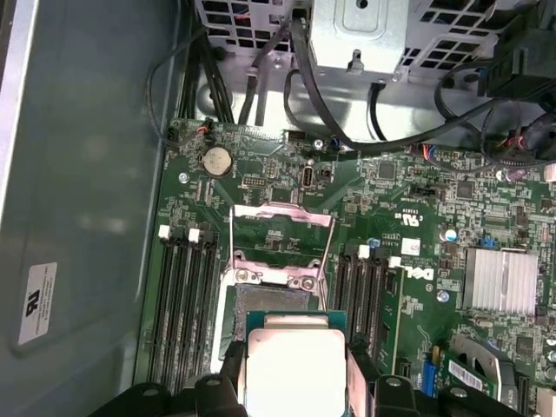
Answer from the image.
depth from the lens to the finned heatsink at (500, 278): 23.5 centimetres.
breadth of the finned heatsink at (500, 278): 4.8 centimetres.
